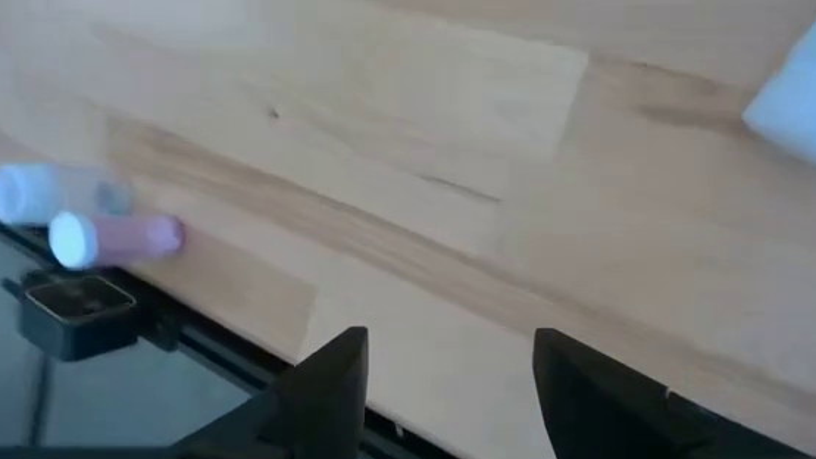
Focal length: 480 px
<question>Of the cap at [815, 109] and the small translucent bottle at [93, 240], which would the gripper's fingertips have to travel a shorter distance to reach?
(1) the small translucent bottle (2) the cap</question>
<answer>(2) the cap</answer>
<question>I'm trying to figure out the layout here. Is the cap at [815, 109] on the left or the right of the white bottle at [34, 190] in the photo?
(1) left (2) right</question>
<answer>(2) right</answer>
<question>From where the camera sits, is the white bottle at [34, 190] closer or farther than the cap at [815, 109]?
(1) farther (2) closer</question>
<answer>(1) farther</answer>
